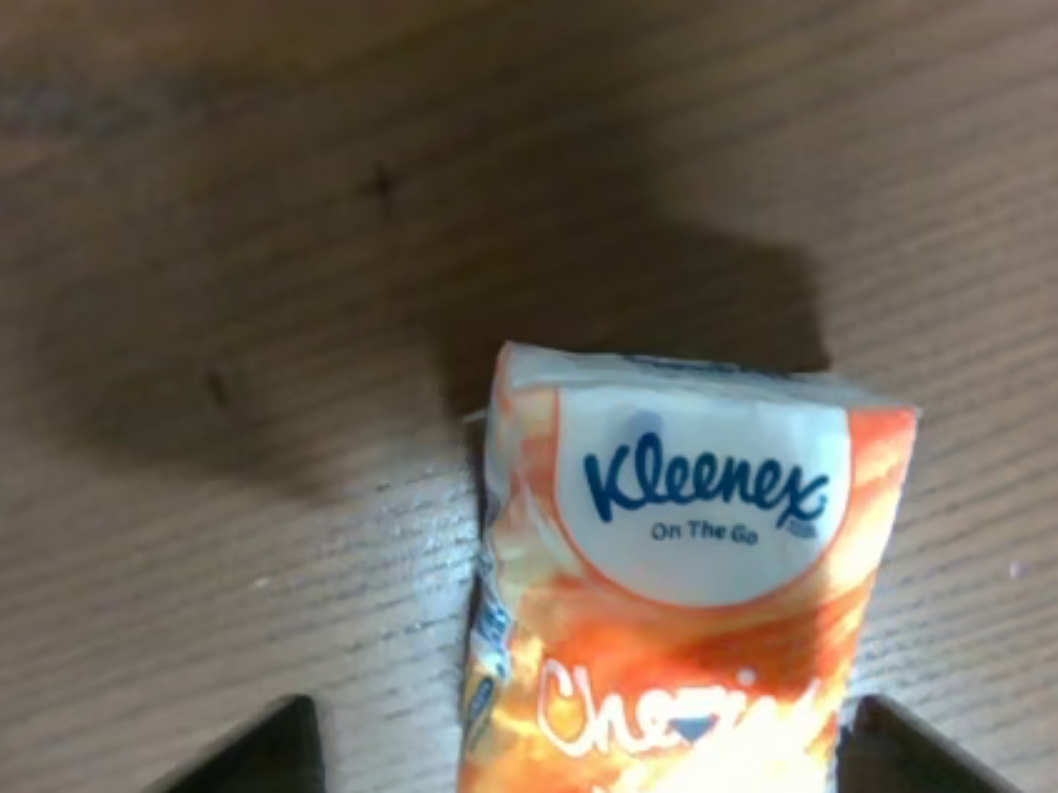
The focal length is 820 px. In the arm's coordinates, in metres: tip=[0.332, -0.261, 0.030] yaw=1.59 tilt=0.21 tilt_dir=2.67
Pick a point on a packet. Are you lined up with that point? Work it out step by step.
Packet: at (694, 479)
Where the gripper would land: (570, 723)
Gap right in the picture ≈ 0.014 m
Gap up in the picture ≈ 0.031 m
Picture right, in the arm's axes = (cos(yaw), sin(yaw)) = (cos(1.59), sin(1.59)) = (-0.019, 1.000)
Picture up, in the arm's axes = (-sin(yaw), cos(yaw)) = (-1.000, -0.019)
Move = gap right · picture right + gap up · picture up = 0.014 · (-0.019, 1.000) + 0.031 · (-1.000, -0.019) = (-0.031, 0.013) m
Target = tip + move = (0.332, -0.261) + (-0.031, 0.013) = (0.301, -0.248) m
Distance to move = √((-0.031)² + 0.013²) = 0.034 m
Lined up (within 0.02 m)? 0.034 ≥ 0.02, so no
